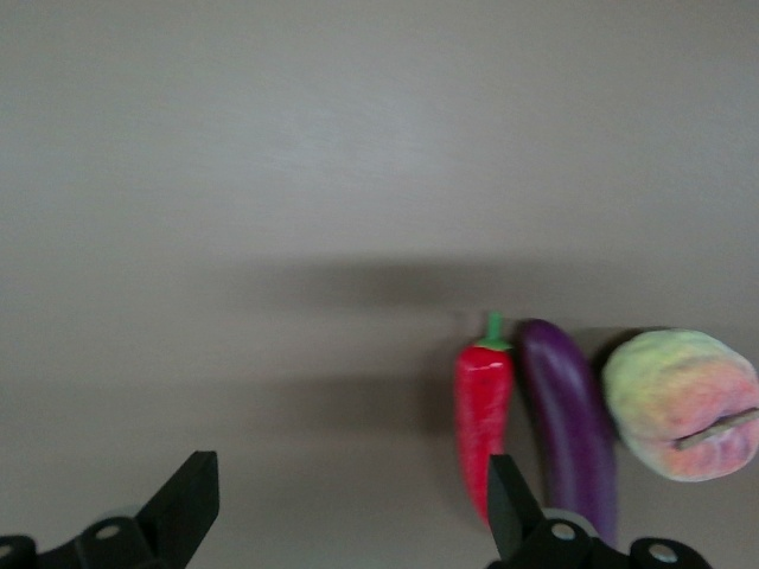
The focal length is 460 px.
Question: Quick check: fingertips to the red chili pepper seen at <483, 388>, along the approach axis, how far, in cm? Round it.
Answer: About 10 cm, forward only.

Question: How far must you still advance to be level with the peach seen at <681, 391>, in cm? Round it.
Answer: Roughly 6 cm.

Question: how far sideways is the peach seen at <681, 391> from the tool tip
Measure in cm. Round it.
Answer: Roughly 16 cm to the right.

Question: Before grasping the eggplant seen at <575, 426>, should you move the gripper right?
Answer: Yes

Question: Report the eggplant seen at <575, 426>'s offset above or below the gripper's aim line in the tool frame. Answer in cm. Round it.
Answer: Go 3 cm down.

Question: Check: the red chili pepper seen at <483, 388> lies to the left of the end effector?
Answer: No

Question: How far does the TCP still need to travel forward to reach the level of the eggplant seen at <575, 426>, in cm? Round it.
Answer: 10 cm ahead.

